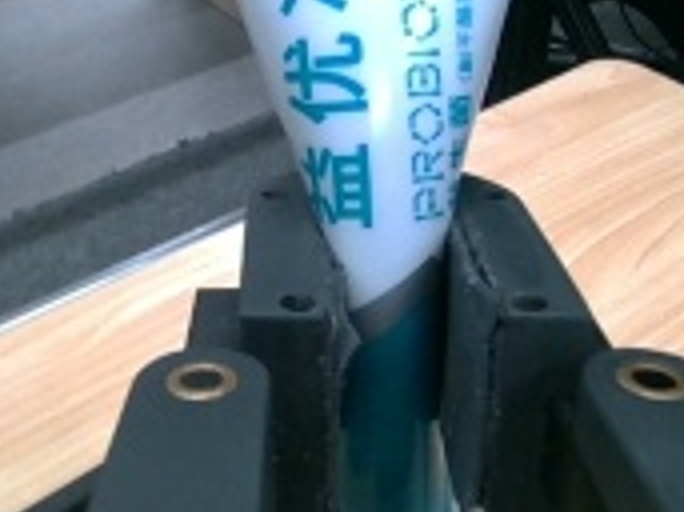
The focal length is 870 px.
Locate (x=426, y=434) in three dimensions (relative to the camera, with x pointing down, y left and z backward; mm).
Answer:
(20, -9, -98)

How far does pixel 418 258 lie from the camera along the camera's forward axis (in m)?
0.092

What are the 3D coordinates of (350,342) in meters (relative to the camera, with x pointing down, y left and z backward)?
(0.009, -0.001, -0.094)

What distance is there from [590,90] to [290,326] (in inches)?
18.44

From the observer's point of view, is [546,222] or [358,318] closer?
[358,318]

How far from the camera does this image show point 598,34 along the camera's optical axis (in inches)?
55.48

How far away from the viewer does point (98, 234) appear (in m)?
1.355

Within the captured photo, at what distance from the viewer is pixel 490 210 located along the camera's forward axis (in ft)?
0.317

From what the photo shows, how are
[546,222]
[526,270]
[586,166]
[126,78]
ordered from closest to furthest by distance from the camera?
[526,270]
[546,222]
[586,166]
[126,78]

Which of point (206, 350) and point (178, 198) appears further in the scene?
point (178, 198)

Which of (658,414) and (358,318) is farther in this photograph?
(358,318)

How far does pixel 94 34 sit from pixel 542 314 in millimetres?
1875

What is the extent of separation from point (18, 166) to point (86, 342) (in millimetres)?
1201

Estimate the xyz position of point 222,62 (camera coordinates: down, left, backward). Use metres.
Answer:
(-0.389, 0.242, -1.708)

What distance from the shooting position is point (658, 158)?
1.502ft

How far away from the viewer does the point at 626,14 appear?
1.516 metres

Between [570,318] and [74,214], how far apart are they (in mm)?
1390

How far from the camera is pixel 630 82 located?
51.3 centimetres

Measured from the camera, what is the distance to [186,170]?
4.807ft

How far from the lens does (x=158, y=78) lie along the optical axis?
166.2cm

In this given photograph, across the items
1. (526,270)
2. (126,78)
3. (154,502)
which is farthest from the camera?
(126,78)

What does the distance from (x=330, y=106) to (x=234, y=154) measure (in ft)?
4.714

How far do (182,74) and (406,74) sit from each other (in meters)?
1.663
